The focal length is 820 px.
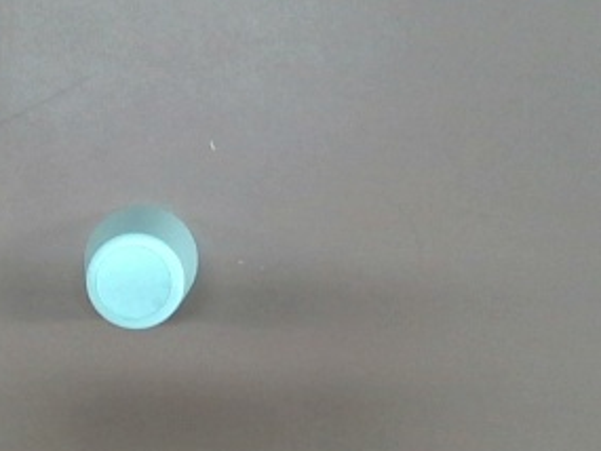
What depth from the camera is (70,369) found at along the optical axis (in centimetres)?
54.0

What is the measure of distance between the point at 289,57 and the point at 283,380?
0.712 feet

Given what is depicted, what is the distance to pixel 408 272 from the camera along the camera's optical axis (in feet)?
1.87

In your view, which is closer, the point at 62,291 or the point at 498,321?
the point at 62,291

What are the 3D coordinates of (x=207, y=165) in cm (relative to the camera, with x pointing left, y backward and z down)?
(6.2, -54.0, -4.0)

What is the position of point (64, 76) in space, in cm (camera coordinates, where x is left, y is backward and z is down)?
(15.4, -52.0, -9.8)

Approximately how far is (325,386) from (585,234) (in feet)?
0.66

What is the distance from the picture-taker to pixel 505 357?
1.921ft

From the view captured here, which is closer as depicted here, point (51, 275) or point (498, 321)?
point (51, 275)

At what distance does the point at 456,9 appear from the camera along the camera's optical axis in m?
0.55

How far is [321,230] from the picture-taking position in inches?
21.92

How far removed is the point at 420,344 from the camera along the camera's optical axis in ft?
1.89

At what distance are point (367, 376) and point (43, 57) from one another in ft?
1.00

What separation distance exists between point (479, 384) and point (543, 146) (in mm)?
166

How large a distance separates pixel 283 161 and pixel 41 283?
18.2cm

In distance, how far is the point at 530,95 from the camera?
568 millimetres

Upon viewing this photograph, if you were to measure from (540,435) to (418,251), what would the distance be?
158 mm

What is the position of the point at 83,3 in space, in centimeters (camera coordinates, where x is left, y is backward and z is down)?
(14.0, -51.7, -14.4)

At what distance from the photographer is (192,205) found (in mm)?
541

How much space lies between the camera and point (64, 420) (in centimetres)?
54.3

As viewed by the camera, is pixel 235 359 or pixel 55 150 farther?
pixel 235 359
